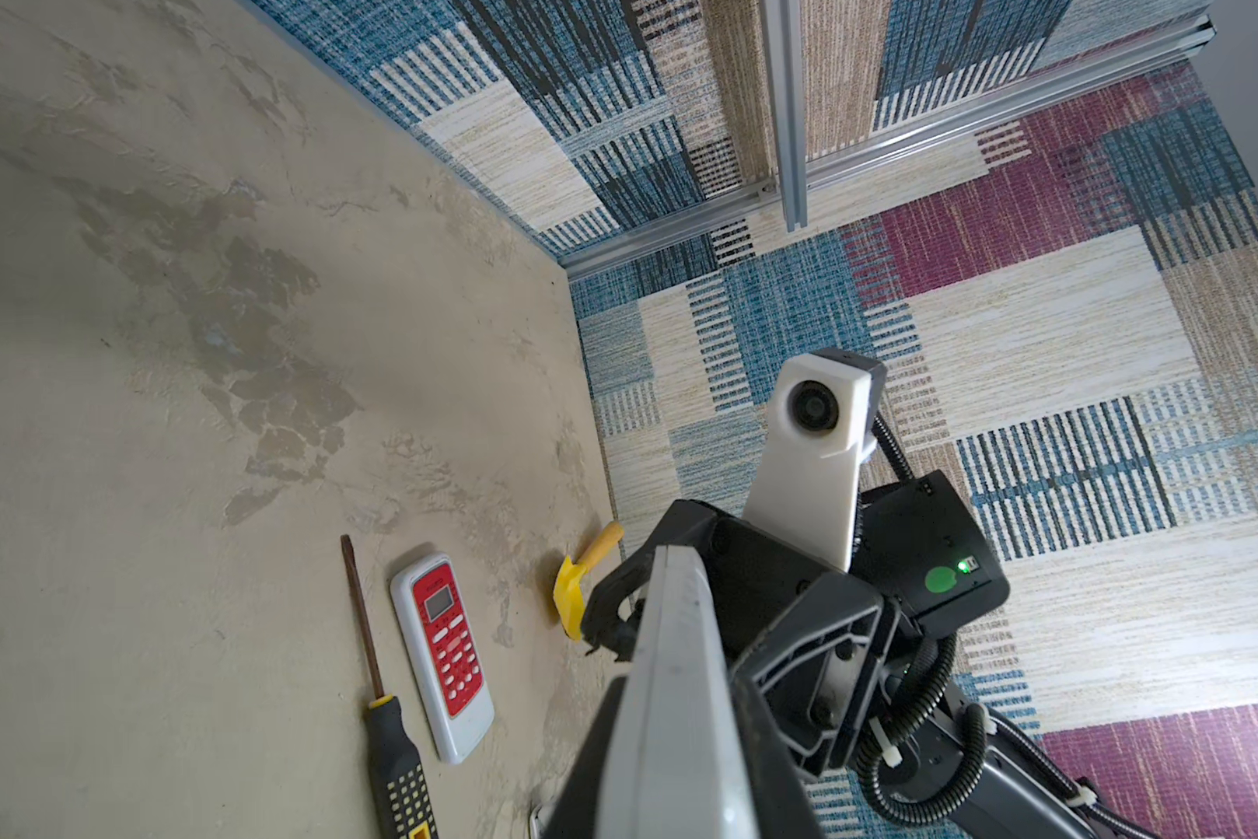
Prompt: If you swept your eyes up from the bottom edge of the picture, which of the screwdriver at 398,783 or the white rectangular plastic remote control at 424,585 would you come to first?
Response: The screwdriver

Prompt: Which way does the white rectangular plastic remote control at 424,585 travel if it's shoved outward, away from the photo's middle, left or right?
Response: Left

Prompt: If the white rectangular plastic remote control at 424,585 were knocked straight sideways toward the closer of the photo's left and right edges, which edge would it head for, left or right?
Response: Left

